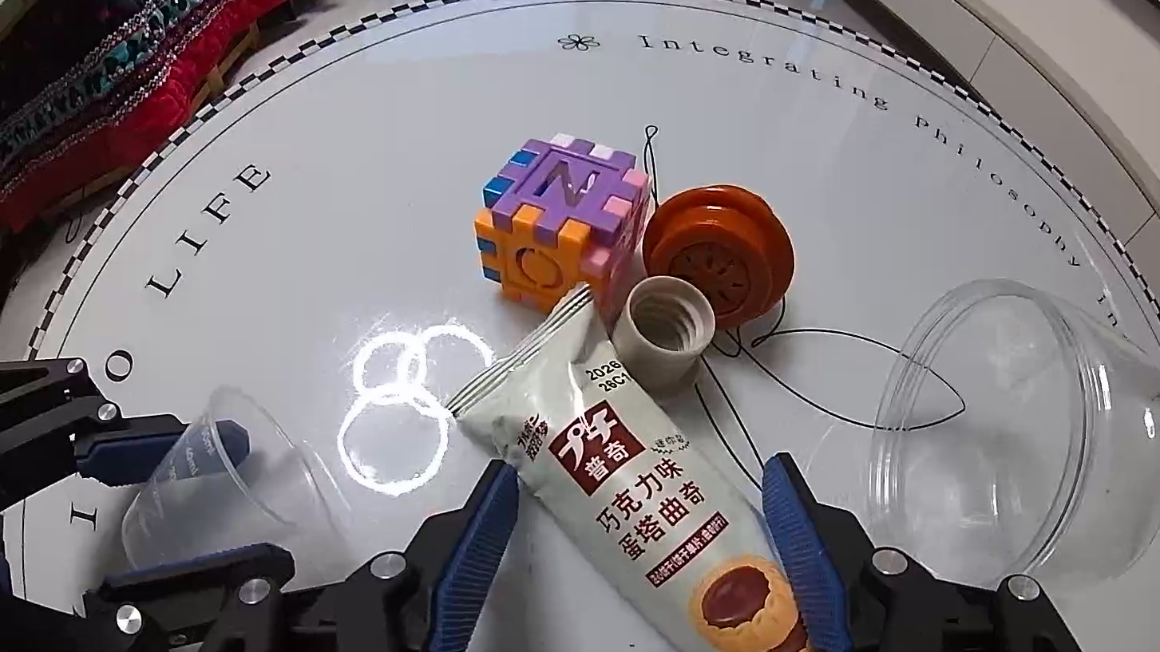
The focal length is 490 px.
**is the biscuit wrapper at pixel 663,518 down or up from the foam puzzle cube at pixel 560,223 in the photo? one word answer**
down

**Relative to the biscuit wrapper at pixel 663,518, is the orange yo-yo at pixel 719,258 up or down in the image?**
up

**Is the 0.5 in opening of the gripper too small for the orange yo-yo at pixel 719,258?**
yes

